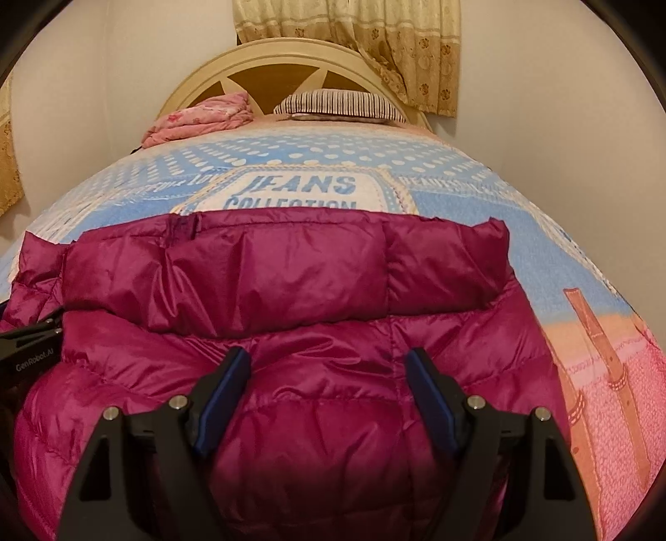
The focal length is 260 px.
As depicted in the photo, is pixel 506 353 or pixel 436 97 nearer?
pixel 506 353

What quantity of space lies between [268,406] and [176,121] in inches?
54.20

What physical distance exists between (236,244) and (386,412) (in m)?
0.11

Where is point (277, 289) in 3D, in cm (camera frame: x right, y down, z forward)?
(-2.3, 0.2, 12.2)

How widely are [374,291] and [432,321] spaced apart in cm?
3.7

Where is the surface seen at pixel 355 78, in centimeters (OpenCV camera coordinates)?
(17.8, -120.5, 112.2)

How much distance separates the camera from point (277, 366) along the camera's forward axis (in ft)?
0.36

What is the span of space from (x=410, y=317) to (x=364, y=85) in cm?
157.4

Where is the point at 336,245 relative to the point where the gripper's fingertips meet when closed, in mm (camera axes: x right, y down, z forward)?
(5, -56, 1)

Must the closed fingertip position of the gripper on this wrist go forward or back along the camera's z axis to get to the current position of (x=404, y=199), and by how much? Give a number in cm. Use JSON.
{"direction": "forward", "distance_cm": 20.4}

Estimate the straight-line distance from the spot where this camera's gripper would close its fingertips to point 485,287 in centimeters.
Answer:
10.1

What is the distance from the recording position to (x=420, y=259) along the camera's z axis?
12.9cm

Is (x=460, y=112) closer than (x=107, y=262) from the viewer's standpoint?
No

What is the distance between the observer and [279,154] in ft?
1.66

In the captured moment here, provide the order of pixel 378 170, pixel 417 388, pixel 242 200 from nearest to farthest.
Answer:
pixel 417 388
pixel 242 200
pixel 378 170

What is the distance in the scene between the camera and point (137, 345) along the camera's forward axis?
104 mm

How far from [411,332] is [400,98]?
1.59m

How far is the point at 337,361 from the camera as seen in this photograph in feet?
0.36

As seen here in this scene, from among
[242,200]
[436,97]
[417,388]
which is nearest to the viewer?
[417,388]

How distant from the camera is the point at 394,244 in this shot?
132 millimetres

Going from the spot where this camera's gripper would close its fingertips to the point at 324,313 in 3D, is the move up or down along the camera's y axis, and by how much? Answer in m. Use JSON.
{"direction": "up", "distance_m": 0.022}

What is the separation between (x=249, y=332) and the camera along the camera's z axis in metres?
0.12

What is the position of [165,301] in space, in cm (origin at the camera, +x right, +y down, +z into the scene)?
(-8.8, 0.9, 12.0)

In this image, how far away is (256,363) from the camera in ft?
0.37

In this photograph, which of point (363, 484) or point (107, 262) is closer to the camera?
point (363, 484)

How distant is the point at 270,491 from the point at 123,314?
12.9 cm

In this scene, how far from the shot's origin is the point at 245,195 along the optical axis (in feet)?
1.08
